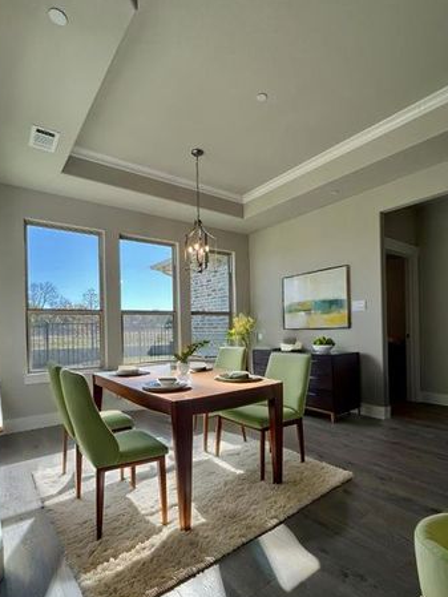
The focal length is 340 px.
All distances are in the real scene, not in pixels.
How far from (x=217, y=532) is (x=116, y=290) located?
11.4 ft

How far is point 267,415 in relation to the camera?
8.17ft

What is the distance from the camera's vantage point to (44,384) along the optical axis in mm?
4029

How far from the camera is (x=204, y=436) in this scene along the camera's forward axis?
3.15 metres

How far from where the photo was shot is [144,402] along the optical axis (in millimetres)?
2099

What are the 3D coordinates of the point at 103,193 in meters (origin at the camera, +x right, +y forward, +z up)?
(-1.45, 4.30, 1.24)

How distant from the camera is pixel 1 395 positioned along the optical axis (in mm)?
3773

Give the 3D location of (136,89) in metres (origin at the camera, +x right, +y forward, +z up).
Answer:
(-0.69, 2.92, 1.64)

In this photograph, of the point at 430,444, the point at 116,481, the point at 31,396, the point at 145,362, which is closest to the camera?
the point at 116,481

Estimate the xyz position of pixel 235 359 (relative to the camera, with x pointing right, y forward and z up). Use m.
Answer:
(0.13, 3.45, -0.65)

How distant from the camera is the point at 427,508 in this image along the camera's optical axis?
6.29ft

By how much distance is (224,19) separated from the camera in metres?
2.28

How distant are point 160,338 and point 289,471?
9.85 feet

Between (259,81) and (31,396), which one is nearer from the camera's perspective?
(259,81)

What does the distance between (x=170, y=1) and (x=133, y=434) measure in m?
2.62

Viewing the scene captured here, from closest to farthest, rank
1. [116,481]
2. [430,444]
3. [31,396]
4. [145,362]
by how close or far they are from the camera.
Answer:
[116,481], [430,444], [31,396], [145,362]

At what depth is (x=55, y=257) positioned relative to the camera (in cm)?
432

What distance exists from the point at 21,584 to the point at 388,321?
489 cm

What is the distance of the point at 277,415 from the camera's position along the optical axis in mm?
2278

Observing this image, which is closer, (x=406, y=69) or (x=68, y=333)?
(x=406, y=69)

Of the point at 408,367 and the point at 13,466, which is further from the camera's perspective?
the point at 408,367

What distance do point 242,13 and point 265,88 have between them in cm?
70

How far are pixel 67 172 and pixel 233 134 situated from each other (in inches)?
70.2
